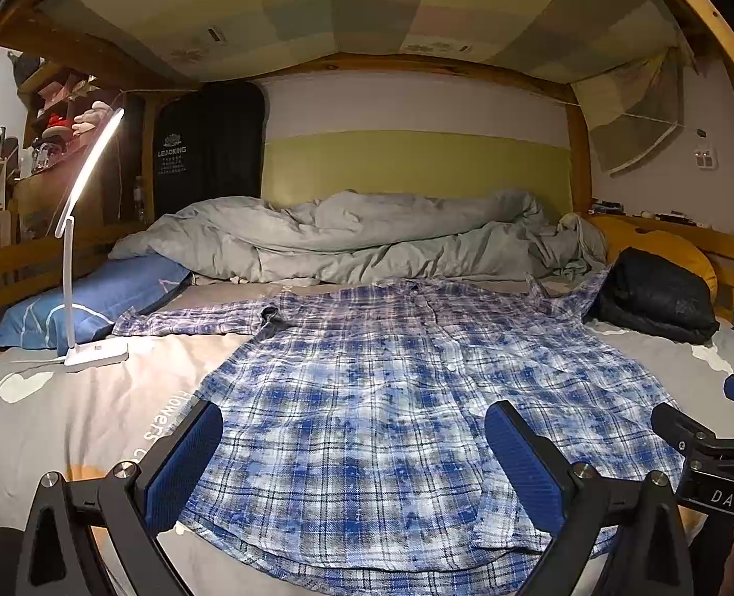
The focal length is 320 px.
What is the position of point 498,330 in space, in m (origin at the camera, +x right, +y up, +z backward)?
(0.219, -0.052, -0.490)

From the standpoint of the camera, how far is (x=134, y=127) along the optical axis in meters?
0.986

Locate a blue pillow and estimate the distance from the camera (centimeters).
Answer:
(89, 303), 44.7 centimeters

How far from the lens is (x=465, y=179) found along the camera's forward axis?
1.231 metres

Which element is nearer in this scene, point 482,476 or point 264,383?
point 482,476

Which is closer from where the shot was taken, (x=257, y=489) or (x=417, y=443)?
(x=257, y=489)

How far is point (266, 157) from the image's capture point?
118.4cm

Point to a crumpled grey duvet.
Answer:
(355, 237)

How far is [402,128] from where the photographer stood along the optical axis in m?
1.175

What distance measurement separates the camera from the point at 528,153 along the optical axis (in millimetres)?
1204

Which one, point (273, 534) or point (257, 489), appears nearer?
point (273, 534)

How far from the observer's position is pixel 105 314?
0.483 m

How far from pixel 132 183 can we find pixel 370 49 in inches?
45.31

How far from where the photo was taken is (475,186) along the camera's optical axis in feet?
4.064

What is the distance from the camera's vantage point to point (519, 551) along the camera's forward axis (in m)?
0.139

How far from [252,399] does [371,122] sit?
1206 mm

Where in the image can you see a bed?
[74,427]

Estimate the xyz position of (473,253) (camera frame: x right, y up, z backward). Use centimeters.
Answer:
(31.9, 13.6, -90.6)

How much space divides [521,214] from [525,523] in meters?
1.208

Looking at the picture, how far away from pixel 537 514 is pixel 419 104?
141.2cm

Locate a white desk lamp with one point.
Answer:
(68,273)
